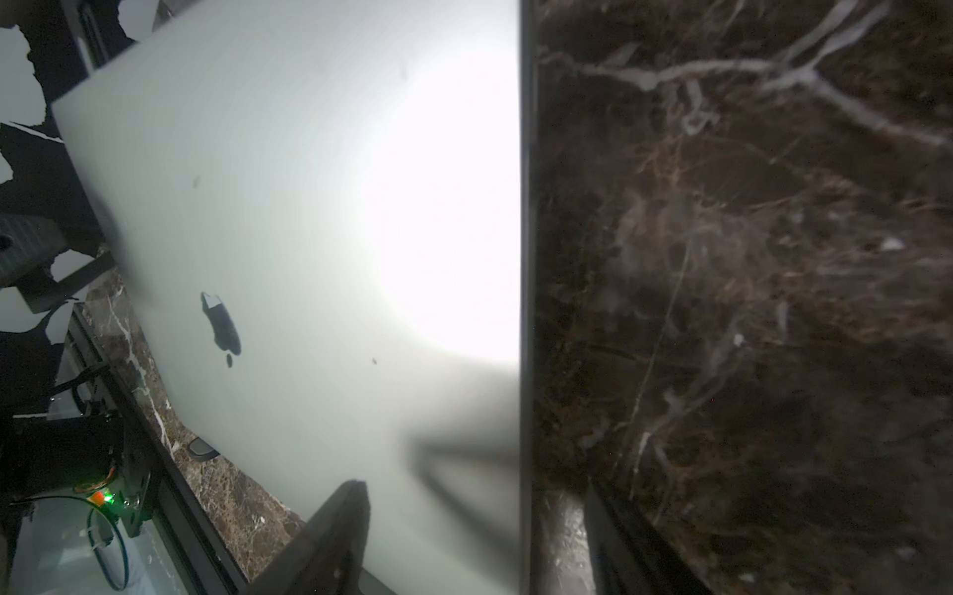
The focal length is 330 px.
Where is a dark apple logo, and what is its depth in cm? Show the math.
Position in the image: (221, 325)
Edges: (210, 295), (233, 355)
Size in pixels = sqrt((233 - 210)^2 + (355 - 295)^2) = 64 px
Physical size: about 2.9 cm
Distance from the camera = focal length * physical size / size in pixels = 330 * 2.9 / 64 = 15.0 cm
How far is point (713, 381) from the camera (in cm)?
11.1
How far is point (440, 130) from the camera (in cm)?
6.9
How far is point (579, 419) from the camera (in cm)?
13.2
